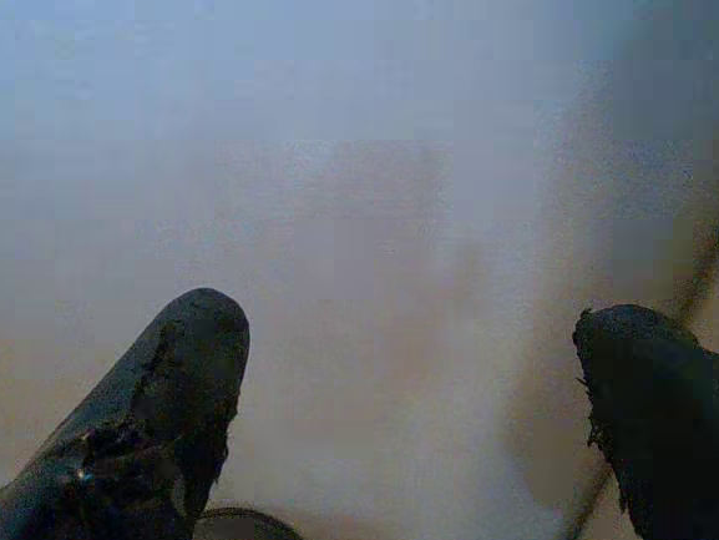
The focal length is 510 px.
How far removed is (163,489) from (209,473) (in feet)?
0.04

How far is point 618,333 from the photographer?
0.287 ft

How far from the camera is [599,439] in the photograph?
9.4cm

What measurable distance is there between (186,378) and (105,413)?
0.01 meters

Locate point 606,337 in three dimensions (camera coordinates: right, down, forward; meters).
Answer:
(0.045, 0.012, 0.090)

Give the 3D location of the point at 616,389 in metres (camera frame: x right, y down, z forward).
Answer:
(0.045, 0.021, 0.086)

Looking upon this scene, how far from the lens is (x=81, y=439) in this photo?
0.06 meters

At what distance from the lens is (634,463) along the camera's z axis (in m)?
0.08

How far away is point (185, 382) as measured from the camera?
0.240 ft

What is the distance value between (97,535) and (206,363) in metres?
0.03

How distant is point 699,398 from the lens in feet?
0.23

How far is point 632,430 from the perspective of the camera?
8.0 centimetres

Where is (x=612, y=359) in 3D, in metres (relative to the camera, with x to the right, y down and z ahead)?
(0.045, 0.016, 0.087)

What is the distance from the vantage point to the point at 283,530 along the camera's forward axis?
59.4 cm

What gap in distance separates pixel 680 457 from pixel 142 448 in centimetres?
7.3

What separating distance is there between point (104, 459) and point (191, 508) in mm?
15

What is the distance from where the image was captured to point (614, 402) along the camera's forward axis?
86 mm
